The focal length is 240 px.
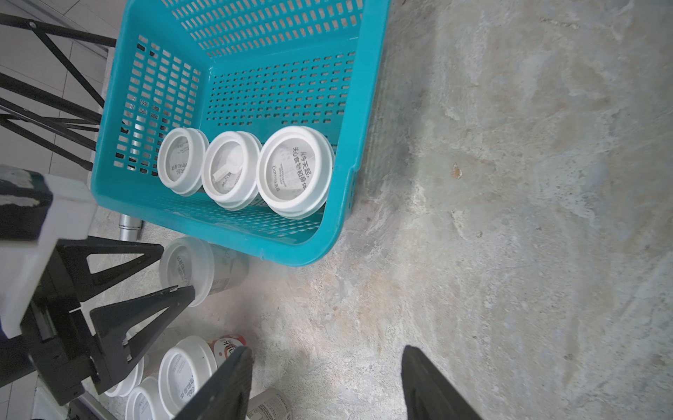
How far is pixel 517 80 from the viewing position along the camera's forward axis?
0.20 meters

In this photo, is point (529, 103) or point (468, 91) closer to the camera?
point (529, 103)

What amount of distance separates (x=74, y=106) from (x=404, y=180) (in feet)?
1.87

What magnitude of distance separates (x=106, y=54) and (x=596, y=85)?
917mm

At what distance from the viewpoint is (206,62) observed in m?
0.37

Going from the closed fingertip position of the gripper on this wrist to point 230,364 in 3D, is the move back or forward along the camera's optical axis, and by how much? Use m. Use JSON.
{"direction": "back", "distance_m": 0.017}

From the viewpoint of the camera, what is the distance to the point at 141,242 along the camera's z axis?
0.44 meters

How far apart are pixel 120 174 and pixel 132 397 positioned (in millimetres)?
255

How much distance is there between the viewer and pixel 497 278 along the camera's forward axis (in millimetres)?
190

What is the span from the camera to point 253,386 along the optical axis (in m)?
0.29

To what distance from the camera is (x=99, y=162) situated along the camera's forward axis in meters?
0.30

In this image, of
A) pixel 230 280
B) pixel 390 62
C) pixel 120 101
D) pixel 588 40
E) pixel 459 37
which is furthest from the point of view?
pixel 120 101

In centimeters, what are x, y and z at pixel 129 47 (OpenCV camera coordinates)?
(-25.5, -20.9, 30.4)

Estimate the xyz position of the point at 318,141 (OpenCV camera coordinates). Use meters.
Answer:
(-0.007, -0.057, 0.185)

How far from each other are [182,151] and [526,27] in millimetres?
354

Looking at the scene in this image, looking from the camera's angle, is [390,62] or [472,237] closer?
[472,237]

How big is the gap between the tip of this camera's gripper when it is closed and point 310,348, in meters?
0.18

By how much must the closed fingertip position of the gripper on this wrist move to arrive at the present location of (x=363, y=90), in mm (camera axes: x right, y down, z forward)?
(22, -124, 47)

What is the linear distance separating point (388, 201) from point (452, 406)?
186mm

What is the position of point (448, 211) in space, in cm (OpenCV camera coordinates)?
(10.9, -0.7, 21.1)

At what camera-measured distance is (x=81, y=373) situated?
183mm

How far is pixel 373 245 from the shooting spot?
0.784ft

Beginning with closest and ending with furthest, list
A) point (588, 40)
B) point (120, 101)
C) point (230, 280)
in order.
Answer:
point (588, 40), point (230, 280), point (120, 101)

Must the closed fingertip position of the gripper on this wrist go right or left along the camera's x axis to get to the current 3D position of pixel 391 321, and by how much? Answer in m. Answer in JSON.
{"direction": "right", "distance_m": 0.060}

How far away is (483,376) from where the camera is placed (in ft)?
0.61

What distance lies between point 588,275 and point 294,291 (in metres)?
0.25

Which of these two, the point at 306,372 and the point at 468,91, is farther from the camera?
the point at 306,372
